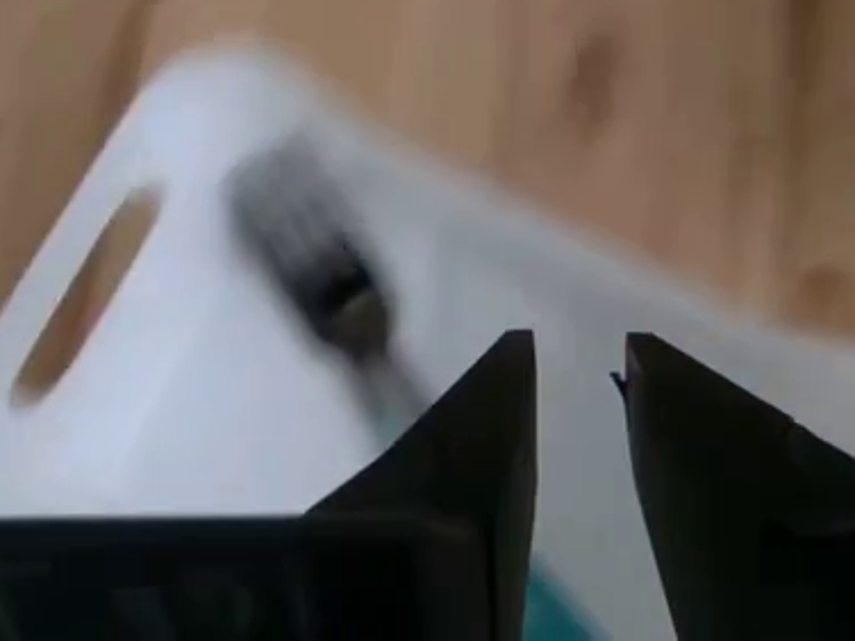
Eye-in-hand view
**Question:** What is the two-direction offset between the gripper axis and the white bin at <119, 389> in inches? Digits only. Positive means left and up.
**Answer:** (5, -3)

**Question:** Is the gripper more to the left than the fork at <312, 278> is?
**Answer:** no

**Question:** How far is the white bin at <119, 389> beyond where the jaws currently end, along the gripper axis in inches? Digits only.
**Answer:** 4

